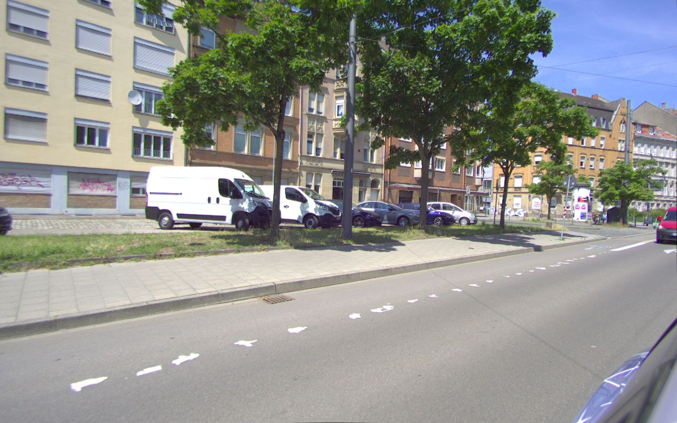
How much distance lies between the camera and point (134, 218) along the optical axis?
2112 cm

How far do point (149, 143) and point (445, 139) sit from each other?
2279cm

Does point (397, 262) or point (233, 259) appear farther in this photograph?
point (397, 262)

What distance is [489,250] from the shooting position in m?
11.1

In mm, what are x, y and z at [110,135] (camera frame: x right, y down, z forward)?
(-13712, -4254, 21497)

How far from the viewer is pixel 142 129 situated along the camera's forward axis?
2263 centimetres

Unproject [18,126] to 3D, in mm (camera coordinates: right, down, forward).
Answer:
(-16967, -4215, 18831)

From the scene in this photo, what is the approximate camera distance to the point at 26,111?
18960 millimetres

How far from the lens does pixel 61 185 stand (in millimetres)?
20085

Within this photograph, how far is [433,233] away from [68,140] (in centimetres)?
2076

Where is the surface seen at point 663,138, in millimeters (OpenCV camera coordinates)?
(60455, -12301, 64277)

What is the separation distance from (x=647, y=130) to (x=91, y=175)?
84036 millimetres

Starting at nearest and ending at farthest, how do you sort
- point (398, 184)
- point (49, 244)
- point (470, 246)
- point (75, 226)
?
1. point (49, 244)
2. point (470, 246)
3. point (75, 226)
4. point (398, 184)

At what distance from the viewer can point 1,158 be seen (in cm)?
1837

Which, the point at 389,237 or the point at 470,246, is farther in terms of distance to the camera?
the point at 389,237

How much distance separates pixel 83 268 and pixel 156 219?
26.5 feet

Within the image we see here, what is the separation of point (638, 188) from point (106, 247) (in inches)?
1543

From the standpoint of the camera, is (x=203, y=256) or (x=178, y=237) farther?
(x=178, y=237)

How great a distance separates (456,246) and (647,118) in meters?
87.4

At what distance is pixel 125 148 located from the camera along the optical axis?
22.0m

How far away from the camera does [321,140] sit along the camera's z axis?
3201 centimetres

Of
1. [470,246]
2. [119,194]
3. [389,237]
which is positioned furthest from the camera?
[119,194]

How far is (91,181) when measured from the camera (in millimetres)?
21045
